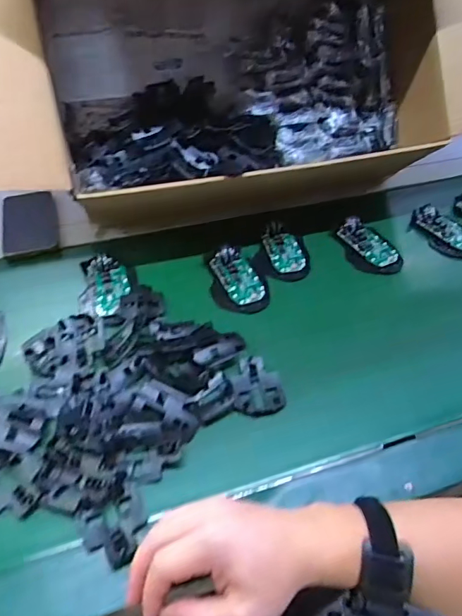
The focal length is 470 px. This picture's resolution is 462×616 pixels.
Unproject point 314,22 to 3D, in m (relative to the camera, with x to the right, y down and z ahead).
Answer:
(0.125, -0.425, 0.666)

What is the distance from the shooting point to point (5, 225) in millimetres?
685

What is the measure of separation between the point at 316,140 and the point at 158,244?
18.52 inches

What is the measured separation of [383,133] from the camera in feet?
2.36

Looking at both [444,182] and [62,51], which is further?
[444,182]

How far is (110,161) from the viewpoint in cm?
57.5

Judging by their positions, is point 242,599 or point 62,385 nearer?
point 242,599

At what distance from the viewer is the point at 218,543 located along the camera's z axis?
0.34m

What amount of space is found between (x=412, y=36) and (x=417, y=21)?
0.02 m

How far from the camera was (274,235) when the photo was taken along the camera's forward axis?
0.67m

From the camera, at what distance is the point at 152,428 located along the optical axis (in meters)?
0.46

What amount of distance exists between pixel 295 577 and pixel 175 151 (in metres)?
0.48

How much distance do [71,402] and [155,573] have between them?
0.18m

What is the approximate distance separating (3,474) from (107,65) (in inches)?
20.79

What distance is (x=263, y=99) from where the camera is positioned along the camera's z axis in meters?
0.64

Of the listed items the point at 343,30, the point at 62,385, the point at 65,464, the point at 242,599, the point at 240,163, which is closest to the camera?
the point at 242,599

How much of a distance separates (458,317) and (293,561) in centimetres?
90.5

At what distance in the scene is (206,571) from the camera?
1.106 ft

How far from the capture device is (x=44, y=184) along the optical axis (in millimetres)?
508

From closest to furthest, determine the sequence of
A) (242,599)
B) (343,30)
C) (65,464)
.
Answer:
(242,599)
(65,464)
(343,30)

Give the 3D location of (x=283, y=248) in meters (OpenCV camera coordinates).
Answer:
(0.075, -0.084, 0.654)

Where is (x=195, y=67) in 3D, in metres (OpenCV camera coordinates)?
(-0.052, -0.352, 0.664)

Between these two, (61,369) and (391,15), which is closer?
(61,369)
